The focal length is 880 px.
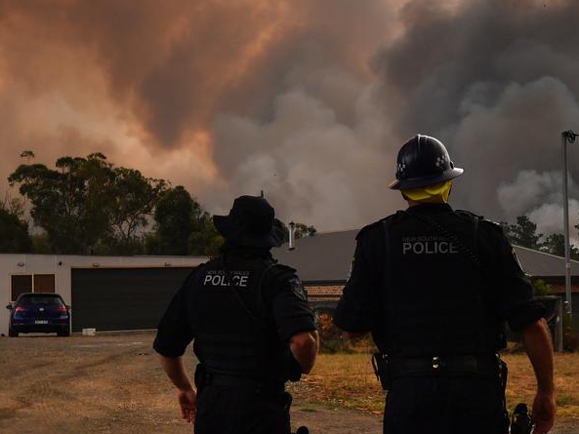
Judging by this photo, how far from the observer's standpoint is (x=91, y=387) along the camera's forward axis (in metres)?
14.2

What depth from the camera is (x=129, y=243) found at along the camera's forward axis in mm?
73746

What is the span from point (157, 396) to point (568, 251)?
23.3 meters

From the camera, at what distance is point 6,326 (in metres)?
40.9

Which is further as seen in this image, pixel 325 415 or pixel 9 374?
pixel 9 374

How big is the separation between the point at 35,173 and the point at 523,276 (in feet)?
243

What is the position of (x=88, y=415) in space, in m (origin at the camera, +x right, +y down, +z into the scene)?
(-2.48, 2.49, 11.32)

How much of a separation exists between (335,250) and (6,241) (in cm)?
3850

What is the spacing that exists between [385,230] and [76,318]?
38.0 meters

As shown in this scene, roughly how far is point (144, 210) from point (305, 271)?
30762mm

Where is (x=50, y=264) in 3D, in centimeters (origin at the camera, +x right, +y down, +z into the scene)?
(-1059, 218, 4121)

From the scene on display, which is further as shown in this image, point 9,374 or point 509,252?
point 9,374

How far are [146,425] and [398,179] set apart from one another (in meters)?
7.71

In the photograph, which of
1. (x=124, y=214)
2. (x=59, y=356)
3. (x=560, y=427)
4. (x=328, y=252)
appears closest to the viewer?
(x=560, y=427)

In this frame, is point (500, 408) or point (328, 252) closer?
point (500, 408)

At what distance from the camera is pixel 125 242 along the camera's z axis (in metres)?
73.7

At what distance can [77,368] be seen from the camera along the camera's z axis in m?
17.5

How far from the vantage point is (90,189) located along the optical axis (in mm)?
72253

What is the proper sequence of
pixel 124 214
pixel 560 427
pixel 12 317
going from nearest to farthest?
pixel 560 427 → pixel 12 317 → pixel 124 214

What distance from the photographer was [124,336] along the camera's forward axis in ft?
107

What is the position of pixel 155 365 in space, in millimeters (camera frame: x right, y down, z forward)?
(-2630, 2964, 17961)

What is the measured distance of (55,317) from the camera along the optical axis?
2986 centimetres

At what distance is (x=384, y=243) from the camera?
3.47m
